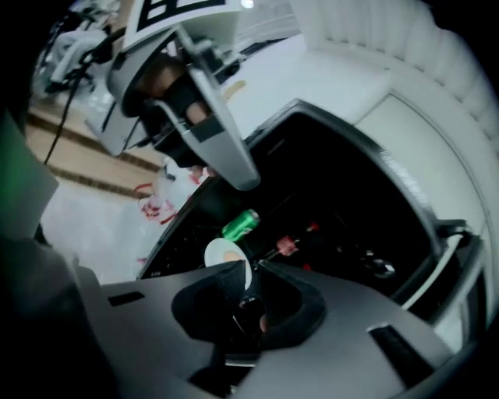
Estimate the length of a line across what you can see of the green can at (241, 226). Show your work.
True size: about 6.1 cm
Opposite edges: (235, 218), (247, 234)
Size in pixels = sqrt((247 - 235)^2 + (234 - 218)^2) = 20 px
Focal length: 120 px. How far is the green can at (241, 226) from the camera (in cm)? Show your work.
Distance = focal length * true size / size in pixels = 120 * 6.1 / 20 = 36.6 cm
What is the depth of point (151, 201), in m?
0.391
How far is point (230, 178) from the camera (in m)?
0.099
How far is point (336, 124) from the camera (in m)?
0.141
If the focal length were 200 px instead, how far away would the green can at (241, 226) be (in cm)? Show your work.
Distance = focal length * true size / size in pixels = 200 * 6.1 / 20 = 61.0 cm
